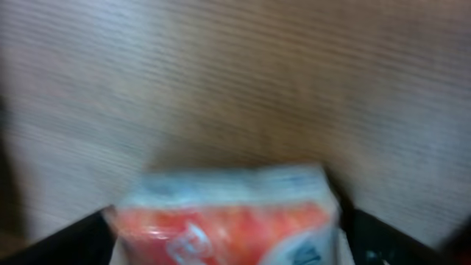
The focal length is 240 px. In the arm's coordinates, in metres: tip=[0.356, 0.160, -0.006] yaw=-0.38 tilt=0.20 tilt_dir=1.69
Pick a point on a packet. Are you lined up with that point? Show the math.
Packet: pixel (224, 221)
Going straight down, the gripper lands at: (232, 219)
Error right in the image ~ -0.001 m
Error up in the image ~ 0.013 m
Image right, in the arm's axes = (cos(yaw), sin(yaw)) = (cos(-0.38), sin(-0.38)) = (0.929, -0.371)
Image up, in the arm's axes = (-sin(yaw), cos(yaw)) = (0.371, 0.929)
Move = error right * image right + error up * image up = -0.001 * (0.929, -0.371) + 0.013 * (0.371, 0.929) = (0.004, 0.012) m
New position = tip + move = (0.356, 0.160) + (0.004, 0.012) = (0.360, 0.172) m
Length of the move = sqrt(0.004**2 + 0.012**2) = 0.013 m
Lined up (within 0.02 m)? 0.013 < 0.02, so yes
